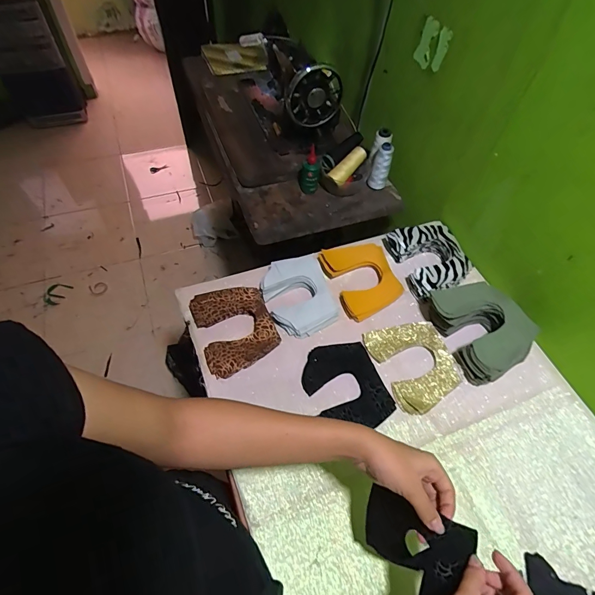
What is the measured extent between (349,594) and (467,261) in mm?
605

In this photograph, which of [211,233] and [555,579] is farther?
[211,233]

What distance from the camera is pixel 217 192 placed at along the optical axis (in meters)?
1.98

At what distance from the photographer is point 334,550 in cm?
50.0

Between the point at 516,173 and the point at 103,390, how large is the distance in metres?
0.72

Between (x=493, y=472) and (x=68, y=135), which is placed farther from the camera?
(x=68, y=135)

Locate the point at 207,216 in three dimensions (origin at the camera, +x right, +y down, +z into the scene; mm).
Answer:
(-419, -378, 1689)

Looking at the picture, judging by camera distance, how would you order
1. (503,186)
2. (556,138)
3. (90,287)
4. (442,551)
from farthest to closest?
(90,287)
(503,186)
(556,138)
(442,551)

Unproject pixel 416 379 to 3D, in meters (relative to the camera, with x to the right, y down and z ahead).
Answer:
(0.208, 0.144, 0.638)

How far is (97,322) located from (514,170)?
1.59 meters

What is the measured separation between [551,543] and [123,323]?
1.53 meters

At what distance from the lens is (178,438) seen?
0.35m

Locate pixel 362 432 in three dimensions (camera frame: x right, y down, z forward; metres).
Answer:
(0.070, 0.146, 0.393)

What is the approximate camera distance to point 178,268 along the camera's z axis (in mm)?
1716

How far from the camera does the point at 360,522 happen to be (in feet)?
1.70

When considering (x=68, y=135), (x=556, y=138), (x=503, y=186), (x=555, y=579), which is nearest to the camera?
(x=555, y=579)

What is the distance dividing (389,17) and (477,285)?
665 mm

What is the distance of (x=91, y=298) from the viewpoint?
5.343 ft

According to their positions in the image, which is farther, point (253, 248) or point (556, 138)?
point (253, 248)

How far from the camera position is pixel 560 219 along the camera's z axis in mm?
596

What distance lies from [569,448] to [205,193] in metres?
1.90

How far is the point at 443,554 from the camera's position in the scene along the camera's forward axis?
1.251 feet

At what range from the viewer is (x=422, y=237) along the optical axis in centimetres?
77.0
